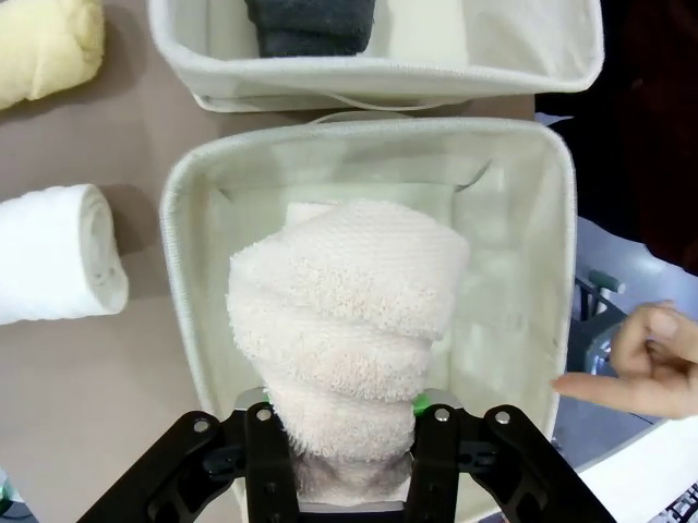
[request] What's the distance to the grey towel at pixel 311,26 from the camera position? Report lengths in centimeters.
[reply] It's about 18.8 cm away.
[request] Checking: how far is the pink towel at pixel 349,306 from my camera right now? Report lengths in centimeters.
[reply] 9.8 cm, roughly.
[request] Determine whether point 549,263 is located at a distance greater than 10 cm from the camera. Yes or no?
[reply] Yes
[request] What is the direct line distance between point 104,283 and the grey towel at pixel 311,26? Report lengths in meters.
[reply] approx 0.196 m
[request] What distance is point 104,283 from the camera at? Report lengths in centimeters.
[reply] Roughly 21.2 cm.
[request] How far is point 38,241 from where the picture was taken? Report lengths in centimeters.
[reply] About 18.0 cm from the camera.
